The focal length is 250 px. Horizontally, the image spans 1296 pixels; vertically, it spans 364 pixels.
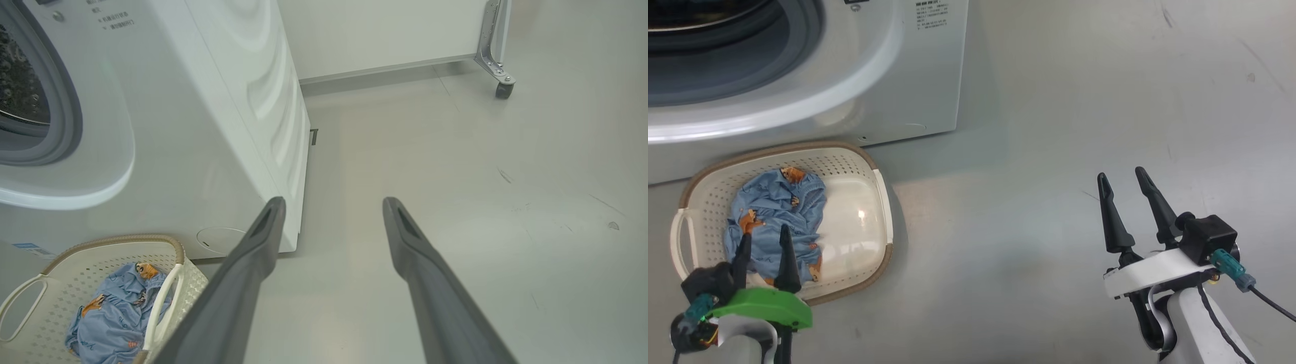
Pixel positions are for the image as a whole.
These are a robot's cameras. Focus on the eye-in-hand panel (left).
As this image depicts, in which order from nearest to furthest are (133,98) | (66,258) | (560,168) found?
(133,98) → (66,258) → (560,168)

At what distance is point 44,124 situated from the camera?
1.109ft

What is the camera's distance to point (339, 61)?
0.86 m

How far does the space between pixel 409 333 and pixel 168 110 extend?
0.47 m

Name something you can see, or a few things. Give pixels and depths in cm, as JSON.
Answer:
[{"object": "castor", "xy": [503, 89], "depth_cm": 75.0}]

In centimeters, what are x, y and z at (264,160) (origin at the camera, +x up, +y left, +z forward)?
(6.3, 9.1, 39.3)

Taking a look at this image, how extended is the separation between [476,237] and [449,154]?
26.5cm

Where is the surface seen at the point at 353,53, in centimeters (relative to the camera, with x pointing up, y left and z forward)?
(50.3, -11.4, 84.1)

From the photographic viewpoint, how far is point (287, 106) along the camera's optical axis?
573 mm

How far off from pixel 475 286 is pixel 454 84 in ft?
2.52

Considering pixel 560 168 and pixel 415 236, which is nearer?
pixel 415 236

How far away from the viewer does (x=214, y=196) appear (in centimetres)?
37.5

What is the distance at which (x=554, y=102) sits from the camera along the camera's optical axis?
707 mm

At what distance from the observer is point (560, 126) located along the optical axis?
2.078ft

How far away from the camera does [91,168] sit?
1.194ft

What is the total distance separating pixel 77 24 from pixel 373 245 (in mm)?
530

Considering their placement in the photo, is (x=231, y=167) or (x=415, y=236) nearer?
(x=415, y=236)

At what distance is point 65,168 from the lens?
0.36 metres
